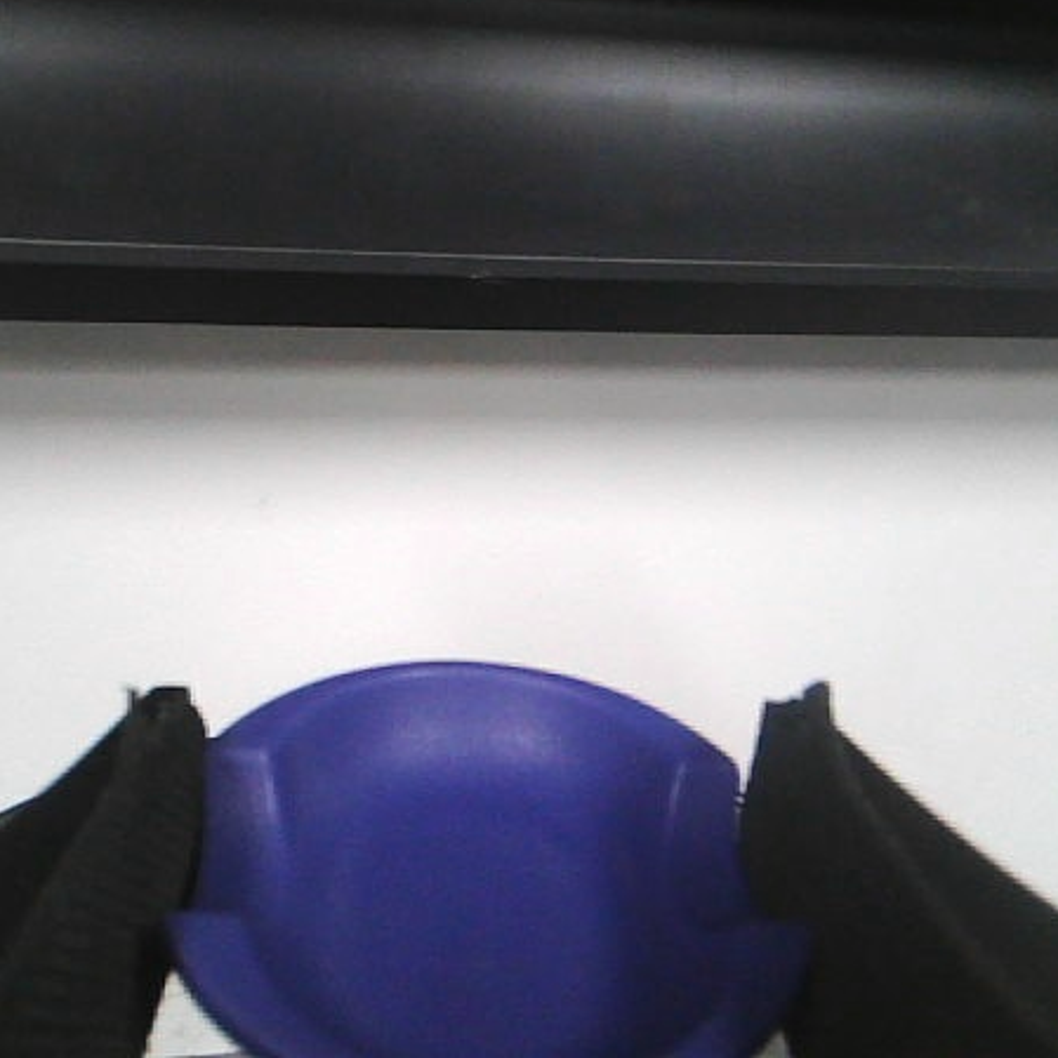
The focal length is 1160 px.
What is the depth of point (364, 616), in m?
0.43
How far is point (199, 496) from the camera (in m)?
0.40
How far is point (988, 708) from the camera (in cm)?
48.8
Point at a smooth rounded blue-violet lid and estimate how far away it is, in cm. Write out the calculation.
Pixel: (467, 858)
Edges: (203, 860), (736, 860)
Apparent span = 736 - 203 = 533 px
Actual span ~ 5.1 cm
Depth = focal length * actual span / apparent span = 1160 * 5.1 / 533 = 11.1 cm
